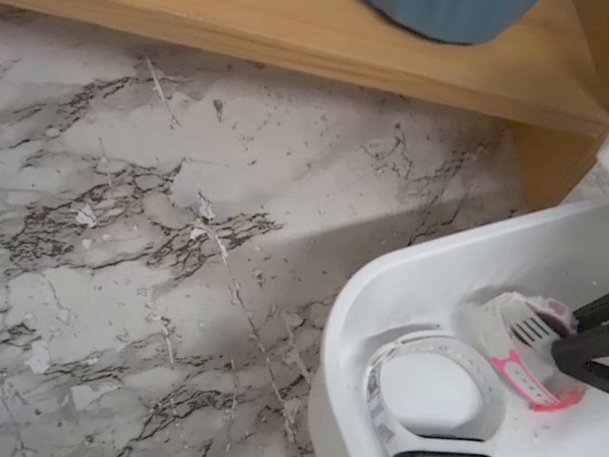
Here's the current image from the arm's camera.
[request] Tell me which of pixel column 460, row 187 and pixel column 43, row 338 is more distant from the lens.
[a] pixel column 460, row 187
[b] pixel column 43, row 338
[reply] a
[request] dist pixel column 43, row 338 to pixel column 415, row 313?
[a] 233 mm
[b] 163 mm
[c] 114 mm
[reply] b
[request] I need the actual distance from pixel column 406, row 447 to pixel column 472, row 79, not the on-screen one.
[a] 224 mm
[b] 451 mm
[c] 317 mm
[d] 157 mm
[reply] d
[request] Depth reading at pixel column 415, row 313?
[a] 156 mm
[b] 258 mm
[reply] b
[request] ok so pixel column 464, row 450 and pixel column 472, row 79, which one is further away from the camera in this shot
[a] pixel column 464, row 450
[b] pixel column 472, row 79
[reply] b
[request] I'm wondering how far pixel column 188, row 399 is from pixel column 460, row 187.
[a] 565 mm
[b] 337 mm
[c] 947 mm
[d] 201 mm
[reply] d
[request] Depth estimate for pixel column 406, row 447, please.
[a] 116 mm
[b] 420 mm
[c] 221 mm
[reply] c
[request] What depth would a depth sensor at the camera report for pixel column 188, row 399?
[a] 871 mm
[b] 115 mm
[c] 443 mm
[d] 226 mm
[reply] d
